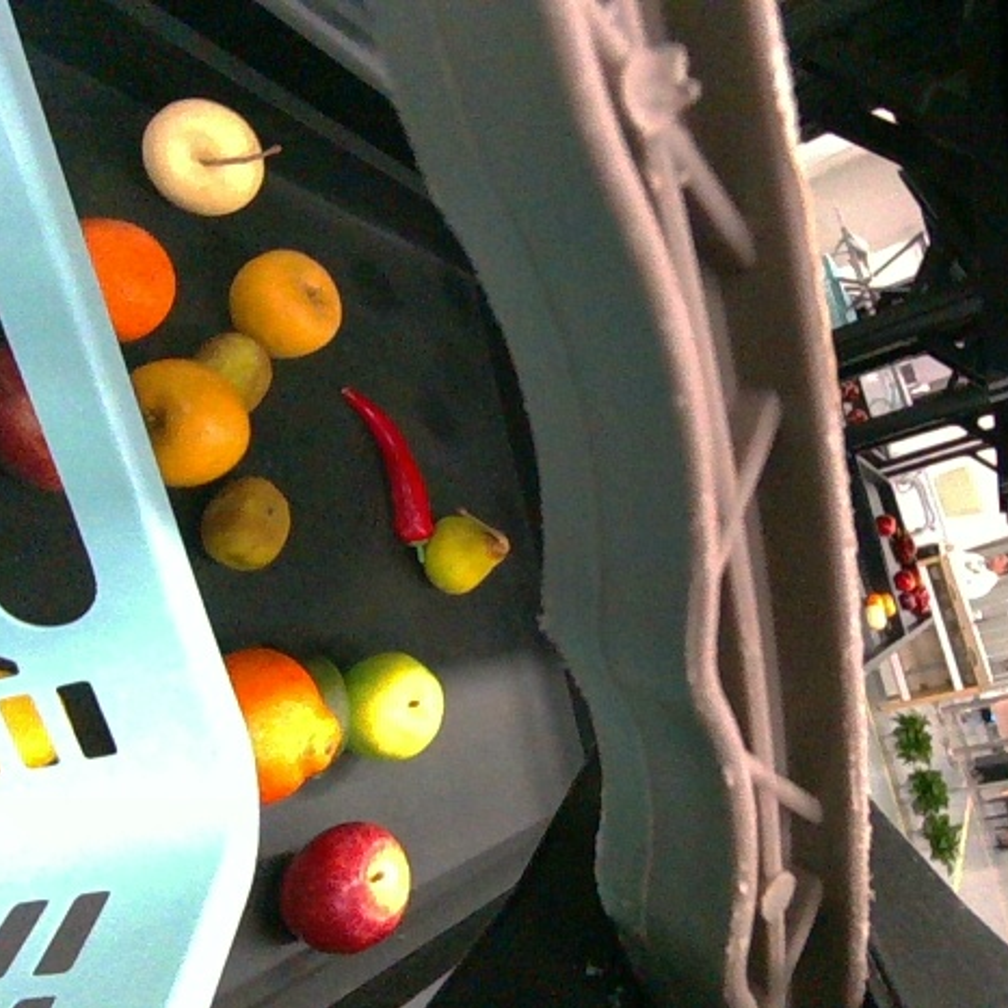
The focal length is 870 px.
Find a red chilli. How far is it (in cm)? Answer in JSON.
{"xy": [414, 524], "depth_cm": 76.1}
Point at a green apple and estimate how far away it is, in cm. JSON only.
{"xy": [394, 693], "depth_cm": 62.3}
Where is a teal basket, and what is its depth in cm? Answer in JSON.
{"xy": [87, 877], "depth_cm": 22.4}
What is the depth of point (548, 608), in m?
0.068
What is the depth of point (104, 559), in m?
0.212
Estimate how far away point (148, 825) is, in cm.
23.0
